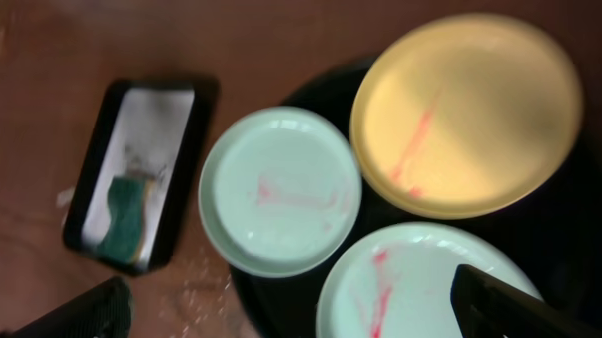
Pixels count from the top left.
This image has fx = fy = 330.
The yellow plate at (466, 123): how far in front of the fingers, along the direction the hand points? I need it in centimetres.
~22.6 centimetres
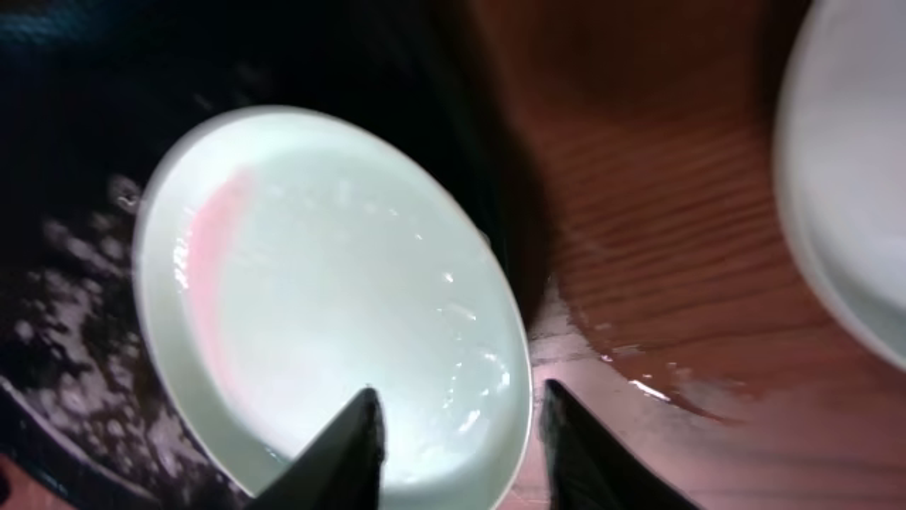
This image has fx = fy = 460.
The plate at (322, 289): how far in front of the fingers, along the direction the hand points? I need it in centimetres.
~9.9 centimetres
